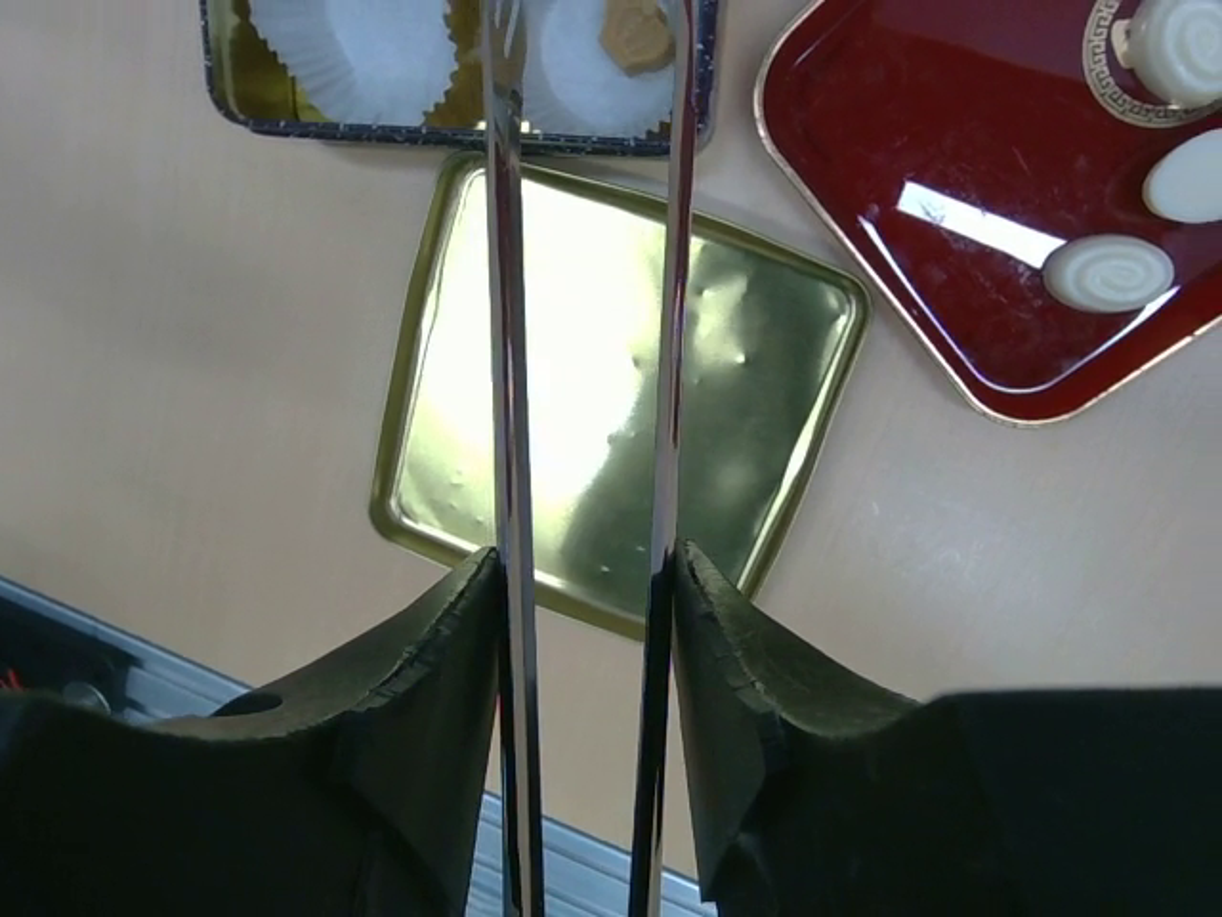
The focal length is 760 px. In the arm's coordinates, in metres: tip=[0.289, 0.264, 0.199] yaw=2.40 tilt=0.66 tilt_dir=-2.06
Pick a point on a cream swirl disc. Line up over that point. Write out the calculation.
Cream swirl disc: pixel (1096, 272)
Going straight down, the gripper lands at: (680, 416)
Gap right in the picture ~ 0.143 m
Gap up in the picture ~ 0.056 m
Picture right, in the arm's axes = (cos(yaw), sin(yaw)) = (cos(2.40), sin(2.40)) = (-0.737, 0.675)
Picture up, in the arm's axes = (-sin(yaw), cos(yaw)) = (-0.675, -0.737)
Move = gap right * picture right + gap up * picture up = 0.143 * (-0.737, 0.675) + 0.056 * (-0.675, -0.737) = (-0.143, 0.055) m
Target = tip + move = (0.289, 0.264) + (-0.143, 0.055) = (0.146, 0.319) m
Distance to move = sqrt((-0.143)**2 + 0.055**2) = 0.153 m
Already lined up (within 0.02 m)? 0.153 >= 0.02, so no
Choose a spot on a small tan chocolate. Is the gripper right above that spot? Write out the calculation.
Small tan chocolate: pixel (638, 39)
Going straight down, the gripper lands at: (680, 416)
Gap right in the picture ~ -0.012 m
Gap up in the picture ~ 0.135 m
Picture right, in the arm's axes = (cos(yaw), sin(yaw)) = (cos(2.40), sin(2.40)) = (-0.737, 0.675)
Picture up, in the arm's axes = (-sin(yaw), cos(yaw)) = (-0.675, -0.737)
Move = gap right * picture right + gap up * picture up = -0.012 * (-0.737, 0.675) + 0.135 * (-0.675, -0.737) = (-0.082, -0.108) m
Target = tip + move = (0.289, 0.264) + (-0.082, -0.108) = (0.207, 0.156) m
Distance to move = sqrt((-0.082)**2 + (-0.108)**2) = 0.136 m
Lined up (within 0.02 m)? 0.136 >= 0.02, so no
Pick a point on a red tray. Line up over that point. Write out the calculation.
Red tray: pixel (961, 134)
Going straight down, the gripper lands at: (680, 416)
Gap right in the picture ~ 0.098 m
Gap up in the picture ~ 0.103 m
Picture right, in the arm's axes = (cos(yaw), sin(yaw)) = (cos(2.40), sin(2.40)) = (-0.737, 0.675)
Picture up, in the arm's axes = (-sin(yaw), cos(yaw)) = (-0.675, -0.737)
Move = gap right * picture right + gap up * picture up = 0.098 * (-0.737, 0.675) + 0.103 * (-0.675, -0.737) = (-0.142, -0.010) m
Target = tip + move = (0.289, 0.264) + (-0.142, -0.010) = (0.147, 0.254) m
Distance to move = sqrt((-0.142)**2 + (-0.010)**2) = 0.142 m
Already lined up (within 0.02 m)? 0.142 >= 0.02, so no
